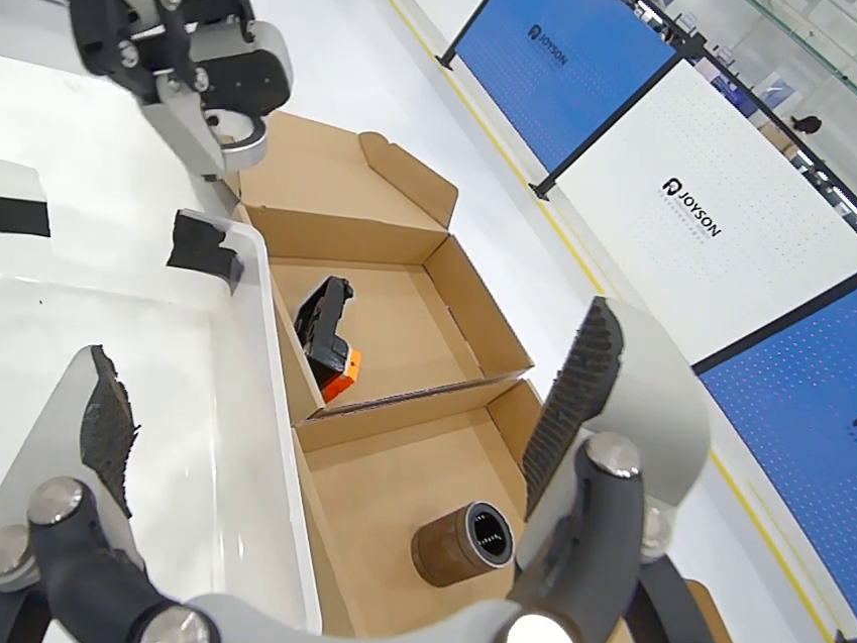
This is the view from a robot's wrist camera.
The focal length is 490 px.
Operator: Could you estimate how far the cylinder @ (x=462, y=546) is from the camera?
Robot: approximately 0.365 m
